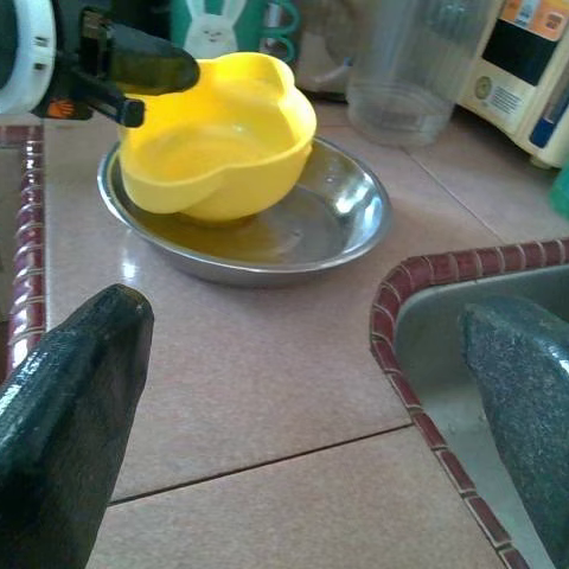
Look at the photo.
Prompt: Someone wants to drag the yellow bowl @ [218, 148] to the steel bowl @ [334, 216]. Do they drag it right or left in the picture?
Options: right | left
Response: right

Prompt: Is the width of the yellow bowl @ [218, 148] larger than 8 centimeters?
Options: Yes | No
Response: Yes

